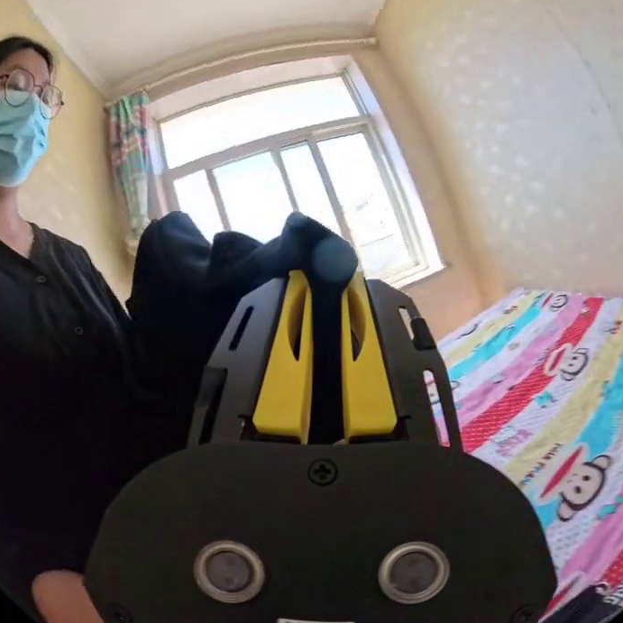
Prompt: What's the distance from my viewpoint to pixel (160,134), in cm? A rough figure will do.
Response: Roughly 176 cm

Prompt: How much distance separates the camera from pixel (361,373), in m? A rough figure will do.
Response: Roughly 0.07 m

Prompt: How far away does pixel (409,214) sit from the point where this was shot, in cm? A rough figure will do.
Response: Roughly 195 cm

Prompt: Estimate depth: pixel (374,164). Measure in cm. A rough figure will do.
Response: Roughly 197 cm

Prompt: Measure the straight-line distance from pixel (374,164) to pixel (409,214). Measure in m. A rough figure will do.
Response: Roughly 0.57 m

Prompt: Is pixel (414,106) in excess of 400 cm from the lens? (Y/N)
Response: N

